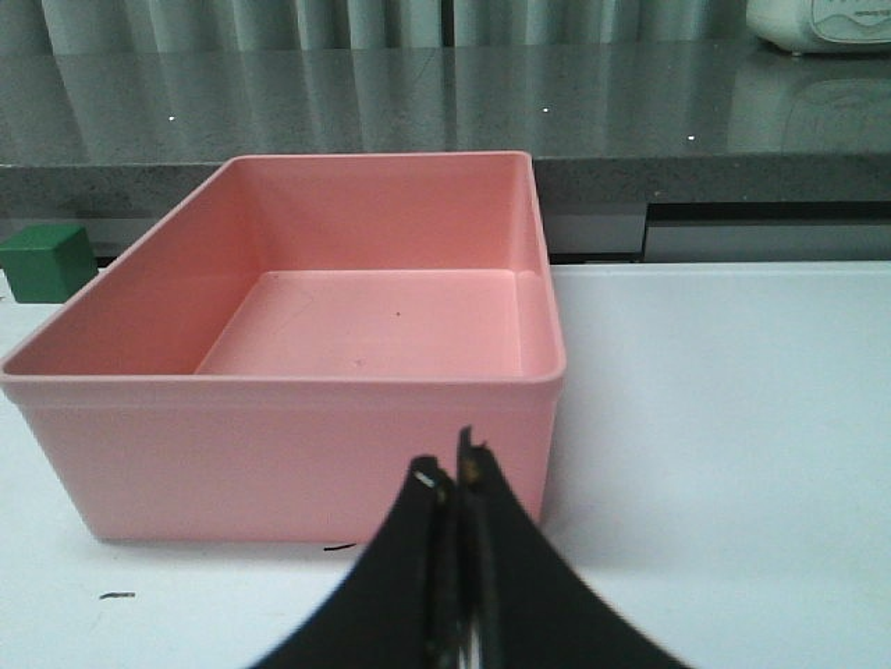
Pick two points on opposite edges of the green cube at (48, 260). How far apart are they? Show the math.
True span: about 6.5 cm
Edges: (48, 225), (48, 301)
Span in the image = 301 - 225 = 76 px
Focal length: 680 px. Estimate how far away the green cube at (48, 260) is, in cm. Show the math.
Depth = focal length * true span / span in the image = 680 * 6.5 / 76 = 58.2 cm
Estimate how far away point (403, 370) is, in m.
0.454
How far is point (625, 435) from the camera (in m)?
0.396
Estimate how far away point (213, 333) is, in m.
0.487
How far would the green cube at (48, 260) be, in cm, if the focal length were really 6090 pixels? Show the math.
Depth = focal length * true span / span in the image = 6090 * 6.5 / 76 = 520.9 cm
